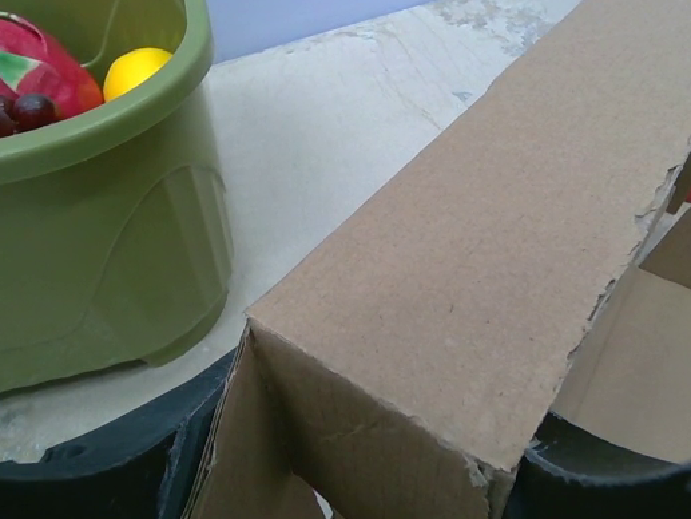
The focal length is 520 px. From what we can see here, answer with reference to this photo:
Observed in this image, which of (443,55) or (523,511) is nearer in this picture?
(523,511)

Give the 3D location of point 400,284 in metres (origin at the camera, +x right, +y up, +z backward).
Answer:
(0.010, -0.005, -0.096)

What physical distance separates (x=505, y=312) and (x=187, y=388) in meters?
0.064

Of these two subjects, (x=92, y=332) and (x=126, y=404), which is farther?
(x=126, y=404)

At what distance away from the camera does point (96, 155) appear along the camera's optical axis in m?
0.182

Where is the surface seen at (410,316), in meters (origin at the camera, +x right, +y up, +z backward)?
(0.011, -0.010, -0.090)

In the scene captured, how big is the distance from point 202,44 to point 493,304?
0.167m

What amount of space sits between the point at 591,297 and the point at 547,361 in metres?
0.016

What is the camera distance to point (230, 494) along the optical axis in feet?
0.323

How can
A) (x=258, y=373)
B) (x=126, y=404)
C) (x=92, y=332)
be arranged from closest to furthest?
(x=258, y=373) < (x=92, y=332) < (x=126, y=404)

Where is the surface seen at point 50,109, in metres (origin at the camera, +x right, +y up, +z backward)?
(-0.158, 0.081, -0.291)

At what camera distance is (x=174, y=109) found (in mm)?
192

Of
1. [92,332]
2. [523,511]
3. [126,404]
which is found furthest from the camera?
[126,404]

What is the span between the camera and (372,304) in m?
0.093

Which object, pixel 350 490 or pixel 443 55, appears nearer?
pixel 350 490

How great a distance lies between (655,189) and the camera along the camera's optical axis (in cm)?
10.3

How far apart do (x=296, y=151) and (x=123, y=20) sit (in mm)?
152

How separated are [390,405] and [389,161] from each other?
0.356 metres

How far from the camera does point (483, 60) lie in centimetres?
52.4

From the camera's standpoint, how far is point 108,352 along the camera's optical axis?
26.8cm

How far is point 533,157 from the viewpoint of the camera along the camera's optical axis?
11.4 cm

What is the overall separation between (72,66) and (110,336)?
19.5 centimetres

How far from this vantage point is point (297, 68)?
51.7cm
